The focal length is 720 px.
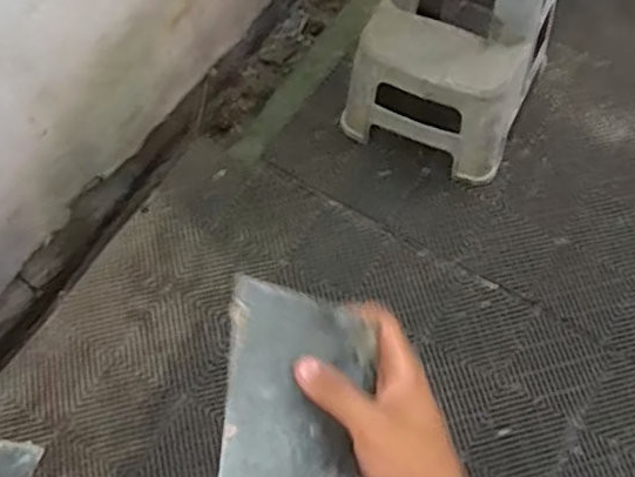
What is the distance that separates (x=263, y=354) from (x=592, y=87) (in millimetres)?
1797

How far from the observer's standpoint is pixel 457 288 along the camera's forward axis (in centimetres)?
174.6

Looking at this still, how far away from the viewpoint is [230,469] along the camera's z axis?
0.432m

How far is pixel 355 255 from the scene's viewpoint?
5.943ft

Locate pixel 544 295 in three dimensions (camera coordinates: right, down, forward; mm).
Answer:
(560, 141, 1731)

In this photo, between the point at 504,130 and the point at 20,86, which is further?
the point at 504,130

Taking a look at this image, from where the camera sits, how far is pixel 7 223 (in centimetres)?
163.4

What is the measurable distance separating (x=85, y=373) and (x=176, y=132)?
743mm

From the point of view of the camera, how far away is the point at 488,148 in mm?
1790

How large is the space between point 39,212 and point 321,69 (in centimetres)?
83.8

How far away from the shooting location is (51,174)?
1.674 m

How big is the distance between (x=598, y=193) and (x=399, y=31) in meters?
0.669

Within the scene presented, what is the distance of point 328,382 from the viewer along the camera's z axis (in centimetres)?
43.8

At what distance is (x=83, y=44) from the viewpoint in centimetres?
156.1

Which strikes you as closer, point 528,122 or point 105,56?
point 105,56

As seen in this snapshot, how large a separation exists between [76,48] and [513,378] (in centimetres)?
120.0

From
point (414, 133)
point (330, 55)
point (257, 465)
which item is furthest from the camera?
point (330, 55)

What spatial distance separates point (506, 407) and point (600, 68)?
1.025 metres

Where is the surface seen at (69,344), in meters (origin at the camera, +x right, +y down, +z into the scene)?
(-0.585, 0.254, 1.740)

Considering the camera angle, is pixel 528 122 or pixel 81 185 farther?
pixel 528 122

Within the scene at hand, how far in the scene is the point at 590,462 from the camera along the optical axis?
5.023 ft

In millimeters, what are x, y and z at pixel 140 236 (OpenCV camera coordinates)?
(-451, -3, 1873)

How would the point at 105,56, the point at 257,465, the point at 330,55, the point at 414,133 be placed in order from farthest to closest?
the point at 330,55
the point at 414,133
the point at 105,56
the point at 257,465
